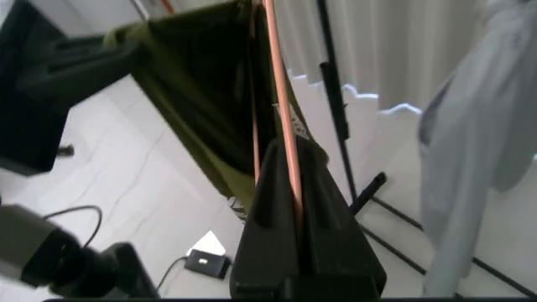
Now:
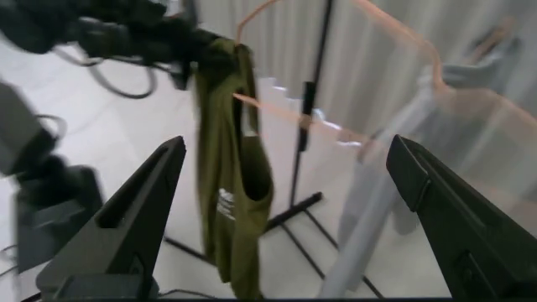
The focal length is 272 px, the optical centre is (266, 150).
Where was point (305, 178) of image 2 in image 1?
[357, 164]
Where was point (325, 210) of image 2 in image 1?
[395, 191]
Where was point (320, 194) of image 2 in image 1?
[382, 175]
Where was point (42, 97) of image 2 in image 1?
[92, 170]
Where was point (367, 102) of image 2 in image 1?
[401, 56]
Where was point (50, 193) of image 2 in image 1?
[89, 289]
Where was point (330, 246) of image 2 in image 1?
[414, 230]
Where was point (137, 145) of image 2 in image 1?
[183, 185]
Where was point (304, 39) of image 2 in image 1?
[306, 17]
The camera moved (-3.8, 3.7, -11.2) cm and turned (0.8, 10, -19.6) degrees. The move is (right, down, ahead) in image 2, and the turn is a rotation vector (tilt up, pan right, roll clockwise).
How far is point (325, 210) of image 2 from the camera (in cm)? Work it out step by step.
Match in image 1: (395, 191)
Lens distortion: small
Corrected for the turn = (395, 191) rotated by (-0.8, -10, 19.6) degrees = (322, 223)
Disparity in y = 223 - 210 = 13 px
Pixels from centre = 223 - 150 = 73 px
Depth = (focal length * move down - pixels from centre * move ahead) / disparity = (272 * 3.7 - 73 * (-11.2)) / 13 = (1006.4 - (-817.6)) / 13 = 1824 / 13 = 140.3 cm
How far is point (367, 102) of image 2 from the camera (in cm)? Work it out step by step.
Match in image 1: (401, 56)
Lens distortion: small
Corrected for the turn = (401, 56) rotated by (-0.8, -10, 19.6) degrees = (367, 106)
Disparity in y = 106 - 102 = 4 px, too small to triangulate
Depth by eye ≈ 148.3 cm
